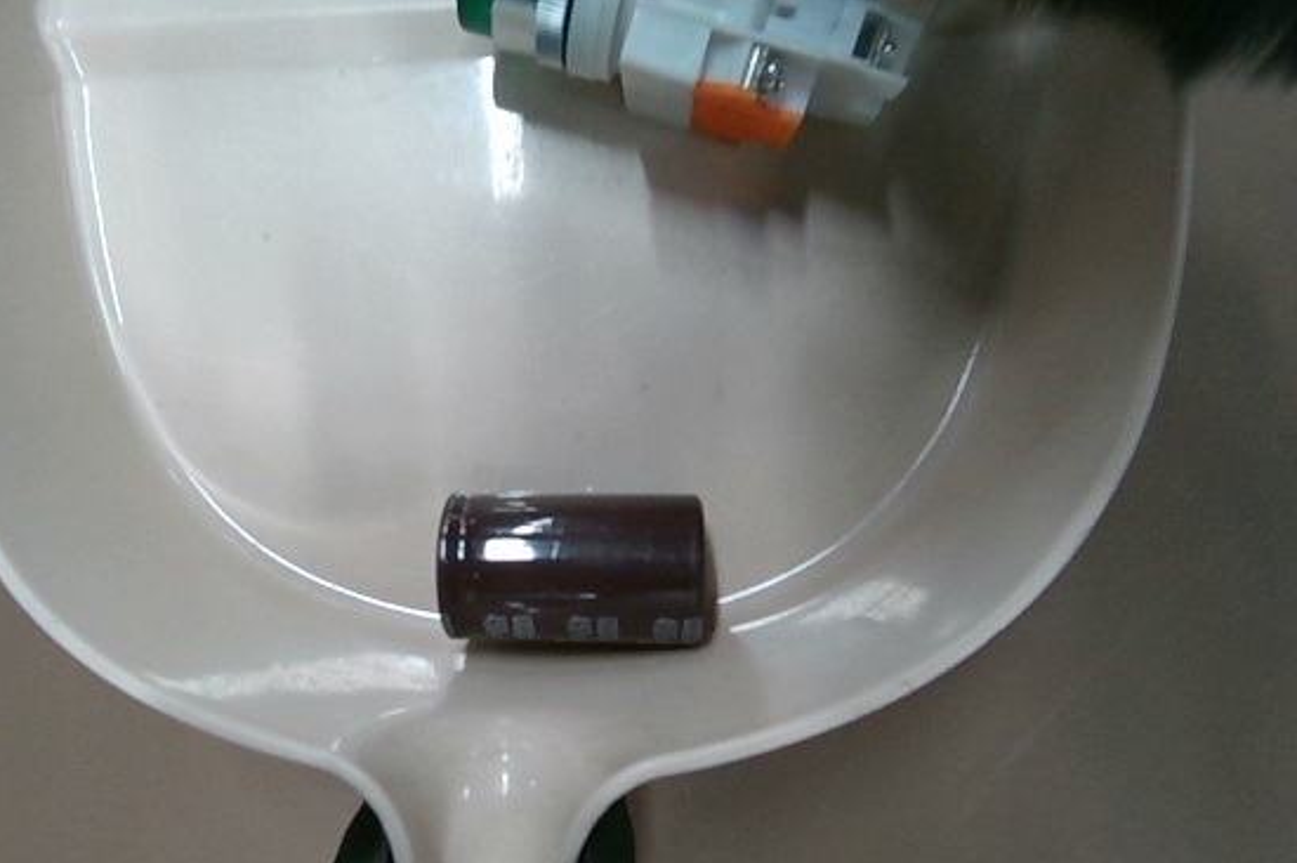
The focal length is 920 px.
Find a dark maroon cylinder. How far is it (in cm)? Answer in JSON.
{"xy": [574, 571], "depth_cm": 18.1}
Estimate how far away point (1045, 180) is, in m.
0.181
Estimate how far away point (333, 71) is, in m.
0.195
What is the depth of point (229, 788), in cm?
22.3
